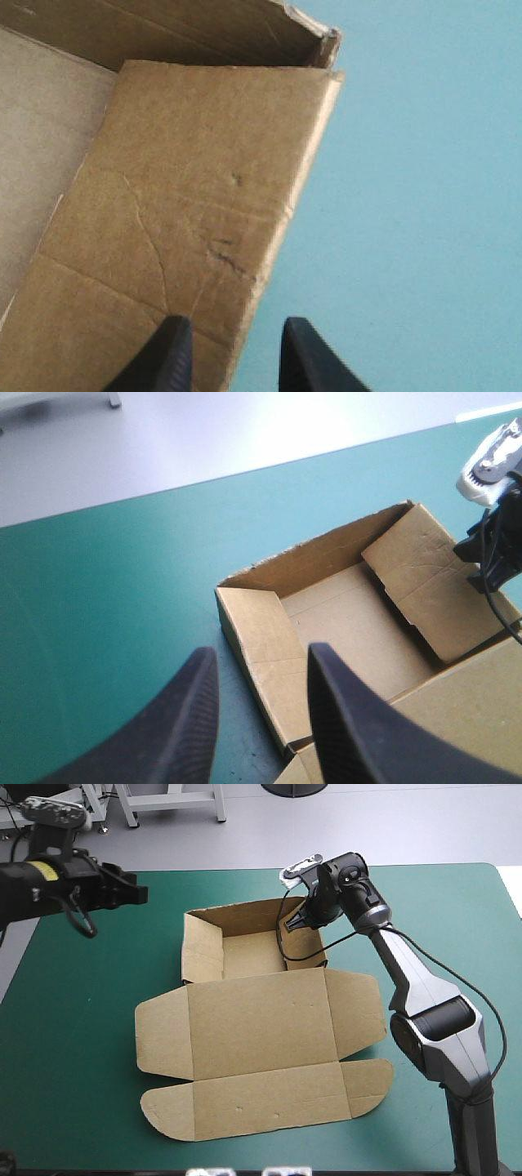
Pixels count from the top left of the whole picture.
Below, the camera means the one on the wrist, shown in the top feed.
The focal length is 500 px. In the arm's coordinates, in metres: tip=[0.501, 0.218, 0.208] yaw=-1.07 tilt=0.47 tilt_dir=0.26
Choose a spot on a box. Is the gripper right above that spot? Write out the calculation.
Box: at (161, 254)
Spot straight below the gripper: (235, 352)
Gap right in the picture ≈ -0.020 m
Gap up in the picture ≈ 0.024 m
Picture right, in the arm's axes = (cos(yaw), sin(yaw)) = (cos(-1.07), sin(-1.07)) = (0.480, -0.877)
Picture up, in the arm's axes = (-sin(yaw), cos(yaw)) = (0.877, 0.480)
Move = gap right * picture right + gap up * picture up = -0.020 * (0.480, -0.877) + 0.024 * (0.877, 0.480) = (0.011, 0.029) m
New position = tip + move = (0.501, 0.218) + (0.011, 0.029) = (0.512, 0.247) m
Length of the move = sqrt(0.011^2 + 0.029^2) = 0.031 m
Lined up (within 0.02 m)? 0.031 >= 0.02, so no
